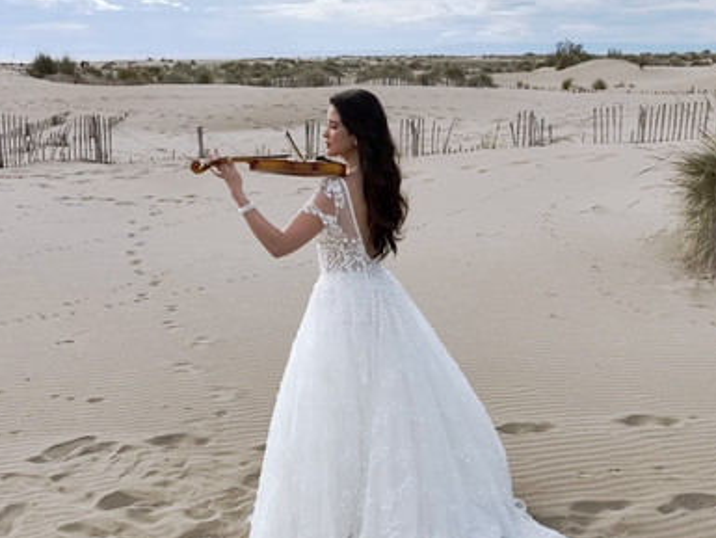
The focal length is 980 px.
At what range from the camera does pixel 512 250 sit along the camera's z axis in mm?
10120

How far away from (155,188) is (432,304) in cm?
840

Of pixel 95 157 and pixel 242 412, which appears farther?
pixel 95 157

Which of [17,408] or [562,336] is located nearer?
[17,408]

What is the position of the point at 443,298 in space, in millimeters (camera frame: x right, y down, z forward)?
(745, 267, 8648)

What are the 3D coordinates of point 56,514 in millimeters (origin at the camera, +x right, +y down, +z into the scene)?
(-1451, 1181, 4607)

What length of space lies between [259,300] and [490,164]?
21.7 feet

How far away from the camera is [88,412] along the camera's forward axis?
607 cm

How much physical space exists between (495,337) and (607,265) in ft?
7.37

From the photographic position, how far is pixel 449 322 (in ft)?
25.9

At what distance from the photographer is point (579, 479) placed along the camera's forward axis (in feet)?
15.7

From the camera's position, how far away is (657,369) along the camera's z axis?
21.0ft

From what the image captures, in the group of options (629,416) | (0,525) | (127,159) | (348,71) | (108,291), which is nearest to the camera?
(0,525)

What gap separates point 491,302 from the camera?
841 cm

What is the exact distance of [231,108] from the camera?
2719 centimetres

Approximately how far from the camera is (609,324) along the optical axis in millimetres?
7516

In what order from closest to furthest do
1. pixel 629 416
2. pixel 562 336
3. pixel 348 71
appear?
pixel 629 416, pixel 562 336, pixel 348 71

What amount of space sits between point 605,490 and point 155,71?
40.4 metres

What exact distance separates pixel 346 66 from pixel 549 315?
133ft

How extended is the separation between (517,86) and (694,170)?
28512 millimetres

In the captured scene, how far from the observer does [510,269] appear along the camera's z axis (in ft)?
31.0

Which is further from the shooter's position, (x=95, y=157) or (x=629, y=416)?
(x=95, y=157)

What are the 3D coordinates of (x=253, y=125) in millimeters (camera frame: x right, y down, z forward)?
(-2747, -3737, 25913)
